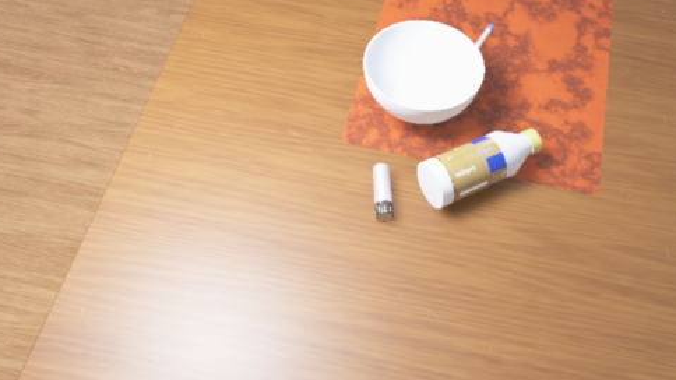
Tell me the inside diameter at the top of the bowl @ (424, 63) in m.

About 0.145 m.

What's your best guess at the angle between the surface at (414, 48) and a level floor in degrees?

About 59°.

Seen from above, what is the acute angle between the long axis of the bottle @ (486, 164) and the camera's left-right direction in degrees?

About 27°.

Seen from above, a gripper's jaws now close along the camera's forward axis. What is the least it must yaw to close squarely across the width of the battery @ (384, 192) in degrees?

About 88°.

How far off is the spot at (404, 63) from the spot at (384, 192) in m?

About 0.206 m.

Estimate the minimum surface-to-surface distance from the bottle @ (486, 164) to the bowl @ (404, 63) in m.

About 0.040 m.

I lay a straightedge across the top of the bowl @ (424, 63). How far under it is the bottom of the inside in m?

About 0.068 m.

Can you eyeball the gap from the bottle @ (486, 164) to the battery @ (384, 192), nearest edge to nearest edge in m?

About 0.033 m.

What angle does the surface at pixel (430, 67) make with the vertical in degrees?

About 45°.

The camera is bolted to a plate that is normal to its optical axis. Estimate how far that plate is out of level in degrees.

About 34°.

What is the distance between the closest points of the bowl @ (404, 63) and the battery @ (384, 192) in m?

About 0.061 m.

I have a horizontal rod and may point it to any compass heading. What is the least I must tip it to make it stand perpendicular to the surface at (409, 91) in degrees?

About 90°.

